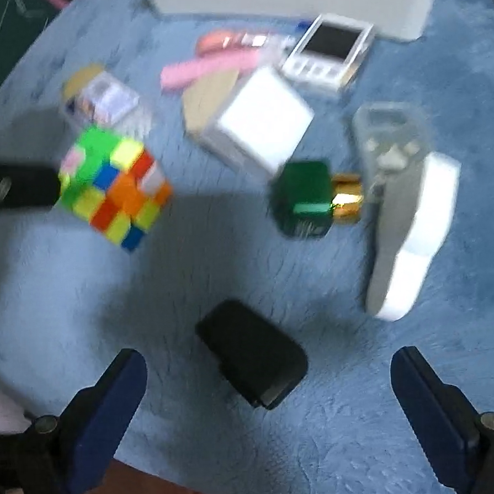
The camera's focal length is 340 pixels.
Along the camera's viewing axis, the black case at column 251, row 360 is 15cm out.
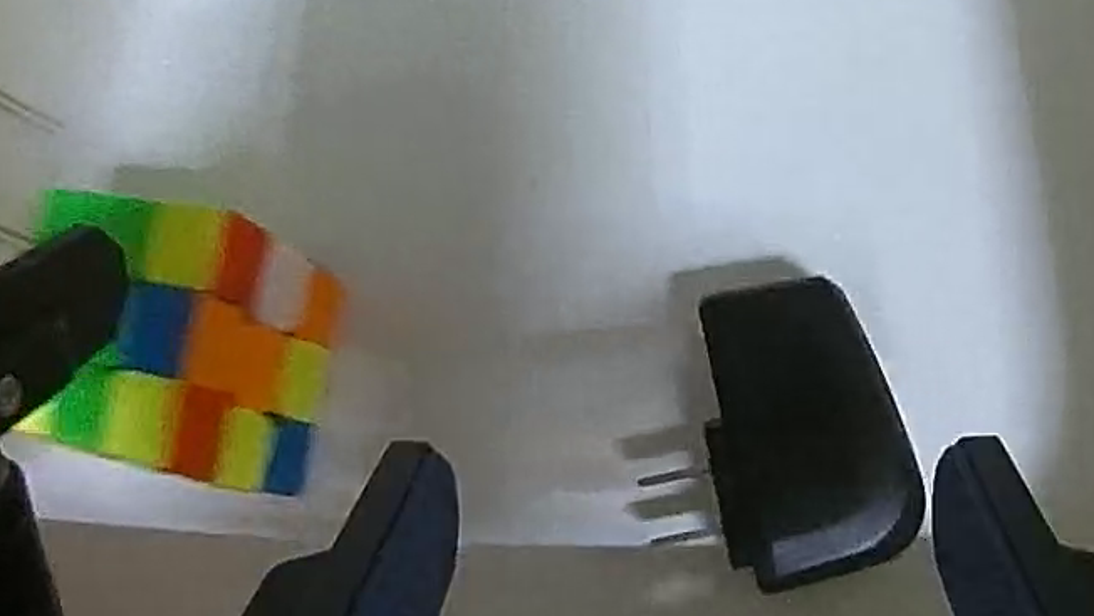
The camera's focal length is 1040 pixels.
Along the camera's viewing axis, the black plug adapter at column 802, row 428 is 18cm out.
